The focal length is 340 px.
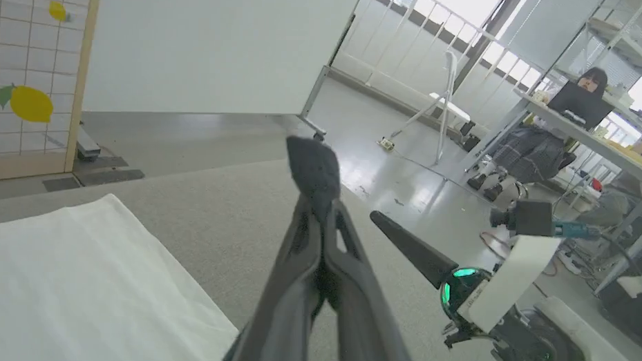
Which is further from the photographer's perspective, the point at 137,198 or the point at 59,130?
the point at 59,130

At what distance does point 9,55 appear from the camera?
63.0 cm

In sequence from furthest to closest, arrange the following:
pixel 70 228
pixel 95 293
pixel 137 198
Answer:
pixel 137 198
pixel 70 228
pixel 95 293

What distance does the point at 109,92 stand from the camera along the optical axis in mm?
1029

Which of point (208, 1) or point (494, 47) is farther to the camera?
point (494, 47)

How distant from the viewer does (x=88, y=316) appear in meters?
0.26

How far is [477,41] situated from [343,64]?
1298mm

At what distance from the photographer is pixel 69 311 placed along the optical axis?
0.26m

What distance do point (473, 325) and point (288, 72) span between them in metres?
1.46

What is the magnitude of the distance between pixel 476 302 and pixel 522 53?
379.8 cm

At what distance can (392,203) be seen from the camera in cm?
164.8

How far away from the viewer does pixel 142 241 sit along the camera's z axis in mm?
352

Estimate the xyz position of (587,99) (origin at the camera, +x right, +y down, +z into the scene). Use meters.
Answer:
(1.728, -0.527, 2.238)

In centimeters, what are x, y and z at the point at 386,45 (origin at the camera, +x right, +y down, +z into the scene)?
(63.5, -132.6, 336.8)

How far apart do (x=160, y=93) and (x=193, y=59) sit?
0.545ft

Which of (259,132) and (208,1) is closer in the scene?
(208,1)

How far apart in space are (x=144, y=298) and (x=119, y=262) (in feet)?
0.15

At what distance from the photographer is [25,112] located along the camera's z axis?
0.72m

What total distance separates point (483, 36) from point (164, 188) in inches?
140.87

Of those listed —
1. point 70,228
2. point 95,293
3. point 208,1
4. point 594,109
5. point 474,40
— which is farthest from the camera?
point 474,40

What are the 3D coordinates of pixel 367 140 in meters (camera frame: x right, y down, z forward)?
(0.297, -0.263, 2.233)

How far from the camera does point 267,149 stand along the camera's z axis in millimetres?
1581

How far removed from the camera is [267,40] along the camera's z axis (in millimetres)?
1350
